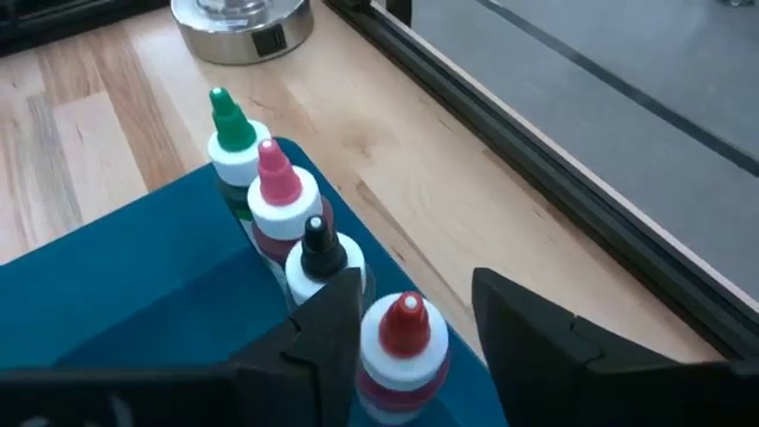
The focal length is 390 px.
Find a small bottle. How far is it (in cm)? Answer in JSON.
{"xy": [327, 253], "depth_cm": 11.8}
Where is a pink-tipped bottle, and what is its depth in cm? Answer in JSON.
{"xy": [286, 199], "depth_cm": 14.1}
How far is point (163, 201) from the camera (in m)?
0.19
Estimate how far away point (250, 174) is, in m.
0.16
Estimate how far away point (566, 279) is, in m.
0.23
